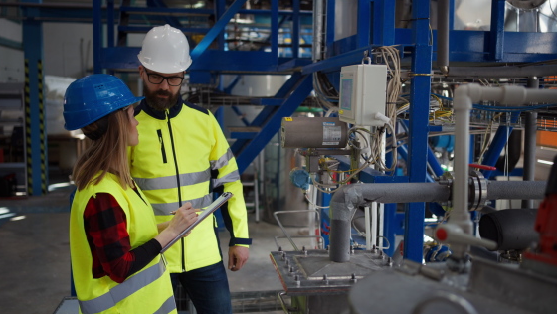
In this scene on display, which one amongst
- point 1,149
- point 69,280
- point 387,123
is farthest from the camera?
point 1,149

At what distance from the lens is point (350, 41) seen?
331 cm

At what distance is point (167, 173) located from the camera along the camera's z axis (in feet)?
8.36

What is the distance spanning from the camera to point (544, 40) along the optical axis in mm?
3209

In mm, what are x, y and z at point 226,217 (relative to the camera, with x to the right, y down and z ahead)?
(-274, 316, 2792)

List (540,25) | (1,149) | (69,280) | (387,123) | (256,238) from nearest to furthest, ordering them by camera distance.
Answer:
(387,123) → (540,25) → (69,280) → (256,238) → (1,149)

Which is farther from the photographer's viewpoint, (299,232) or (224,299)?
(299,232)

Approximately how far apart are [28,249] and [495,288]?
21.6 ft

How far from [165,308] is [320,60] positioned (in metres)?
2.30

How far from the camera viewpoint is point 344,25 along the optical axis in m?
3.79

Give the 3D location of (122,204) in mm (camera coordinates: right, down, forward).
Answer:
(-539, 164, 1849)

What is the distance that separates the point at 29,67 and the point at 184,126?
25.5 feet

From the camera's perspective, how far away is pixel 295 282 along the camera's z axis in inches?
79.1

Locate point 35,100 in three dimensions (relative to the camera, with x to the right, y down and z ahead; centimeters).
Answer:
(-421, -97, 926)

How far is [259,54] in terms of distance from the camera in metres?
5.04

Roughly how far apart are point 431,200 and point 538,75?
1369mm

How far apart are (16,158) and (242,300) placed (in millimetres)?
7899

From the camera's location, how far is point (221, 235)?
713 centimetres

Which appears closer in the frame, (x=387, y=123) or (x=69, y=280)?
(x=387, y=123)

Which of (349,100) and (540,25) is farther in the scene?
(540,25)

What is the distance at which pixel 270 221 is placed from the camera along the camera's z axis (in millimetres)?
7924

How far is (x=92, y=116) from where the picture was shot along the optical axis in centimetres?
193

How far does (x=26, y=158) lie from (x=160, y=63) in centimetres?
772
